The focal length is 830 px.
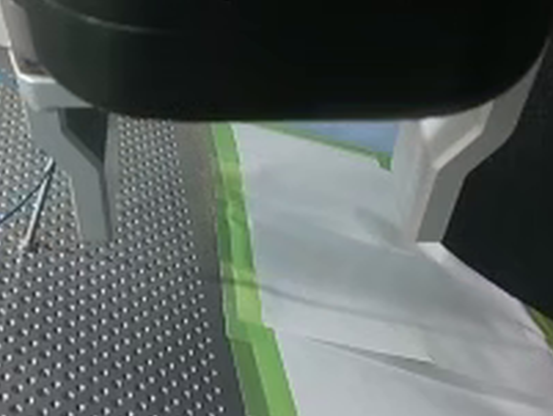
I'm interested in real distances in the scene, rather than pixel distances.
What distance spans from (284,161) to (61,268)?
43.3cm

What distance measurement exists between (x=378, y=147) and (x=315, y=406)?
61.6 centimetres

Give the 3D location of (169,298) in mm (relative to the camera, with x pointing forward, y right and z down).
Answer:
(792, -102, 87)

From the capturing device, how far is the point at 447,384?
87.0cm

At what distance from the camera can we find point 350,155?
48.13 inches

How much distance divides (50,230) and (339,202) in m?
0.42

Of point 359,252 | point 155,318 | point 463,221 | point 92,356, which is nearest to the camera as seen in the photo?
point 92,356

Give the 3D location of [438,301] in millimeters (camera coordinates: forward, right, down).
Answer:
(1001, 188, 109)

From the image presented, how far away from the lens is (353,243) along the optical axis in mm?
1024

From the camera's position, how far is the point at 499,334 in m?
0.99

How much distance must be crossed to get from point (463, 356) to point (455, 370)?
0.04 m

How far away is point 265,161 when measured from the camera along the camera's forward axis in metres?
1.10

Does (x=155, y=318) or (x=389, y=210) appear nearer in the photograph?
(x=155, y=318)

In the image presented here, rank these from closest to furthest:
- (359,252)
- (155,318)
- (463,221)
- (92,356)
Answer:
(92,356) < (155,318) < (359,252) < (463,221)

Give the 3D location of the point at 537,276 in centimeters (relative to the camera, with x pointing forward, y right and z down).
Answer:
(107.1, 32.0, 8.4)

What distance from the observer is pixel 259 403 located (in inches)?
28.68

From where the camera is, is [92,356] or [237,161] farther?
[237,161]

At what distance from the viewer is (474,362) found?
0.92 m

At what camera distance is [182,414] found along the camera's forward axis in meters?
0.68

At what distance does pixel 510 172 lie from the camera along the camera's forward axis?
1073 millimetres

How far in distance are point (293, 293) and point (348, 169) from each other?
336 millimetres

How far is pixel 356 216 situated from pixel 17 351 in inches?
20.97
